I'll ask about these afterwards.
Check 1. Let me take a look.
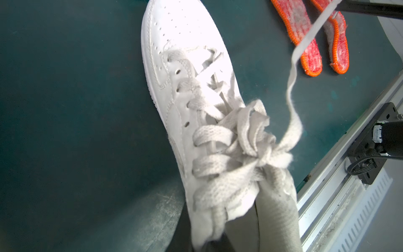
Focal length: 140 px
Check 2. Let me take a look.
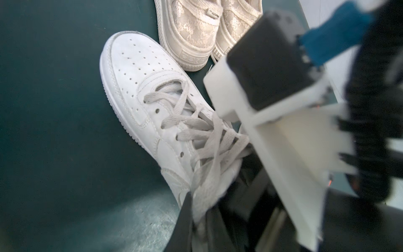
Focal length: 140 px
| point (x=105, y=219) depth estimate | 14 centimetres |
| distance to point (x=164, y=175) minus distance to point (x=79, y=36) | -4 centimetres |
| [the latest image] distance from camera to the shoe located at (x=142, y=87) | 14 centimetres |
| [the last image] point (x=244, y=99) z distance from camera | 7 centimetres |
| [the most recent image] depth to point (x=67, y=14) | 16 centimetres |
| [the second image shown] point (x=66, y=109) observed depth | 14 centimetres |
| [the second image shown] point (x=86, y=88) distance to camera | 15 centimetres |
